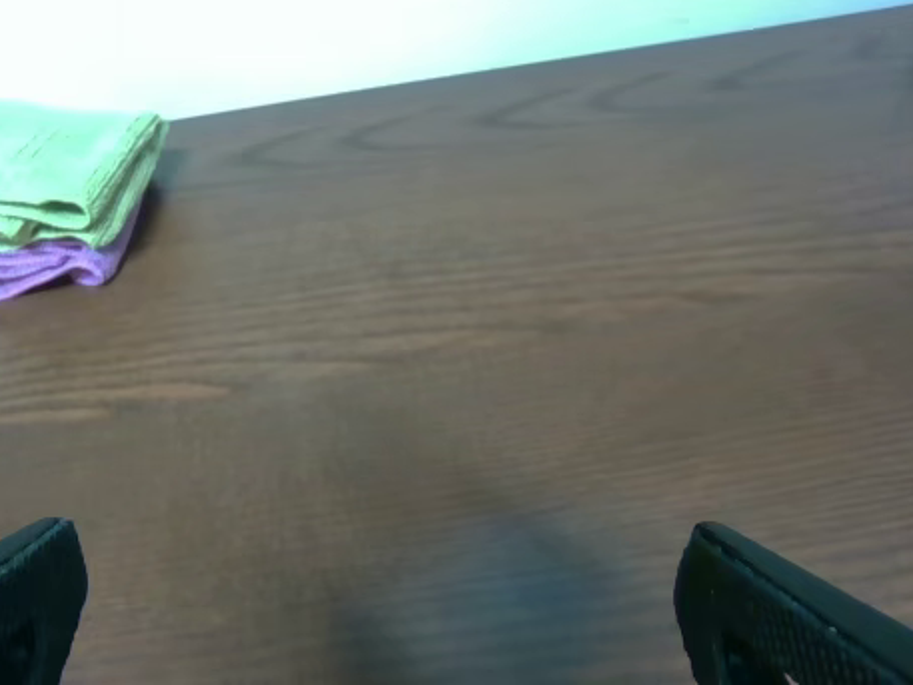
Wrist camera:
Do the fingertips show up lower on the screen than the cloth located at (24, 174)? Yes.
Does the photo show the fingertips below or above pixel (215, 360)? The fingertips appear below pixel (215, 360) in the photo.
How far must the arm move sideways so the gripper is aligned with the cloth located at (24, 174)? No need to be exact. The lateral move that lines the hand up with the cloth located at (24, 174) is 21 cm to the left.
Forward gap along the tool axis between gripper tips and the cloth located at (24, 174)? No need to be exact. Counting only the direction the gripper points, the cloth located at (24, 174) is ahead of the jaw tips by 32 cm.
